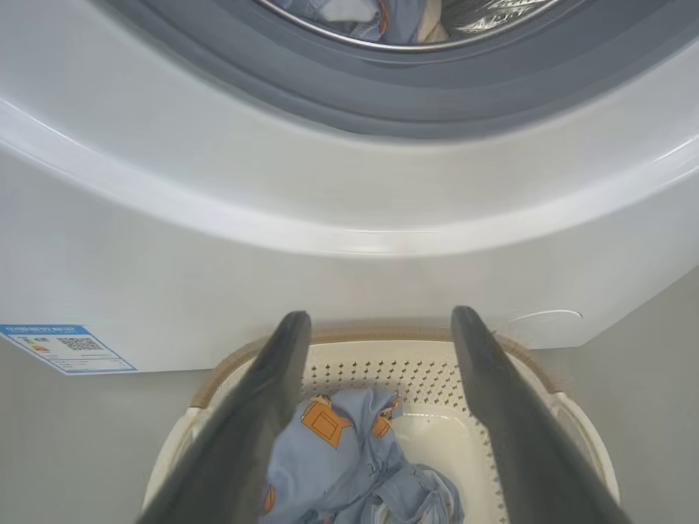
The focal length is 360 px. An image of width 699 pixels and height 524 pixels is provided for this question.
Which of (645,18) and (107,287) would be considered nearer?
(645,18)

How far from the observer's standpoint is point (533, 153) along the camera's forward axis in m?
0.185

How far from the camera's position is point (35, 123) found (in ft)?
0.548

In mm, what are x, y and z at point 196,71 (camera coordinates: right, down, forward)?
(-64, -80, 155)

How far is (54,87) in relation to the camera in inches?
6.25

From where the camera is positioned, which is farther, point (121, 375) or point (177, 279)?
point (121, 375)

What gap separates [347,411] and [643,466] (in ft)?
1.075

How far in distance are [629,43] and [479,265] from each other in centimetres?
14.8

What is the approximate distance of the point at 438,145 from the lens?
0.181 meters

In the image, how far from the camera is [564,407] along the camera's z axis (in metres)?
0.253

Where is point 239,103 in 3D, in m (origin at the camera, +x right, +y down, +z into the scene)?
(-0.050, -0.072, 0.166)

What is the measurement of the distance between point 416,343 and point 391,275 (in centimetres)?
8.5

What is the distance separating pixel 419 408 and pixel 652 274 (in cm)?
25.2

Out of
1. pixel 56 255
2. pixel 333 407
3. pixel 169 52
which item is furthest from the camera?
pixel 333 407

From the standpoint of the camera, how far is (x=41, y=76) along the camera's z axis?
155mm

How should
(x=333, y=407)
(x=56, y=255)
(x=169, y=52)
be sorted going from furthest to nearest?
(x=333, y=407) > (x=56, y=255) > (x=169, y=52)

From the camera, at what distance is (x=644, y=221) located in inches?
8.15

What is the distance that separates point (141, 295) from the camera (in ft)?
0.834

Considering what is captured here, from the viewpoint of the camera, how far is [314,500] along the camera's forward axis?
11.07 inches

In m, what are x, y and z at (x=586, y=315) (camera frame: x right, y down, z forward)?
(0.230, 0.053, 0.325)

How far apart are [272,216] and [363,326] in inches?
5.36

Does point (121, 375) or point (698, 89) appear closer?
point (698, 89)

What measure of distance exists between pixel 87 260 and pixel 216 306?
0.270 ft
